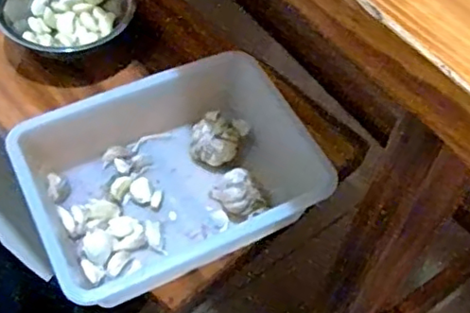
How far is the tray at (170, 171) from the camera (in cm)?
61.1
